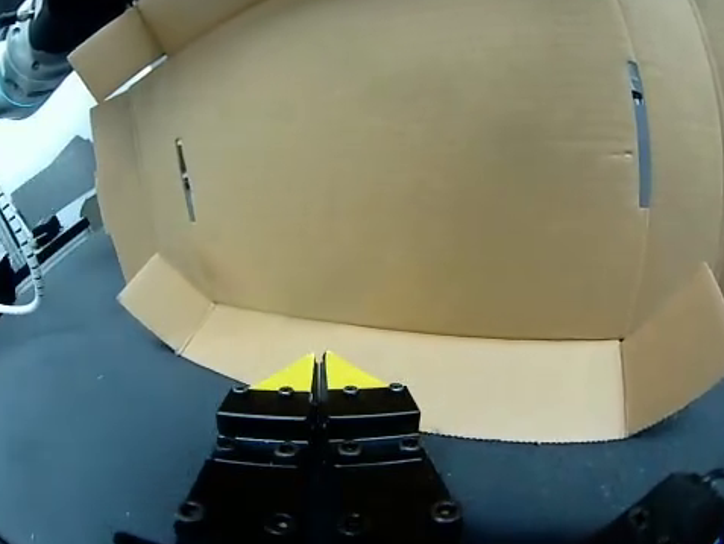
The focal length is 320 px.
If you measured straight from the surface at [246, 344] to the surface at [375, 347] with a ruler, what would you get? 2.4 inches
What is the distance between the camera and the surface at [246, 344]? 5.5 inches
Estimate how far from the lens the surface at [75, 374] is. 5.3 inches
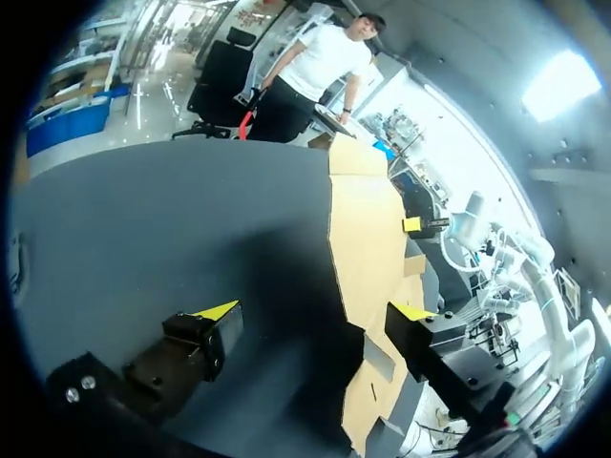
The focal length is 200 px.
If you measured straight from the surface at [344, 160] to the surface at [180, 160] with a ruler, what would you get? 11.3 inches
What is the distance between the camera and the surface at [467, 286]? 39.2 inches
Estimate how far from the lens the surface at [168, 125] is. 51.7 inches
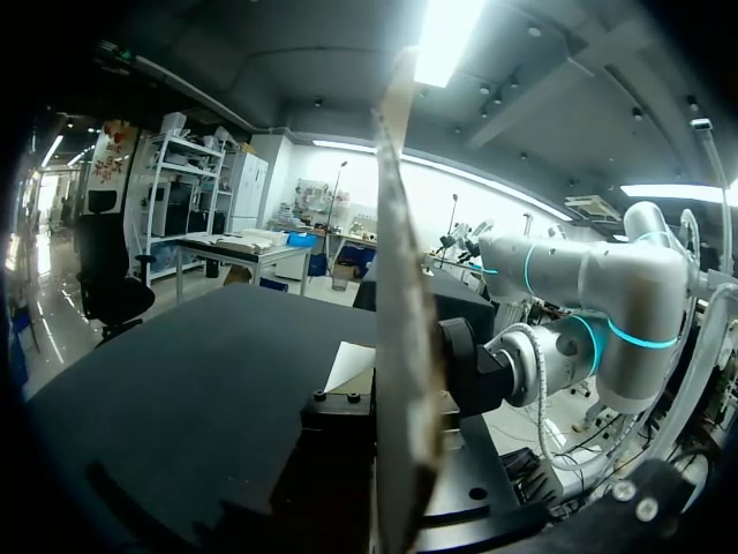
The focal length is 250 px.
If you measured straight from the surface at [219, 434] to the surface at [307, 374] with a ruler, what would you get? 7.7 inches
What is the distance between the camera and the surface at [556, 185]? 151.1 inches
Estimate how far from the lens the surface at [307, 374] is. 15.2 inches
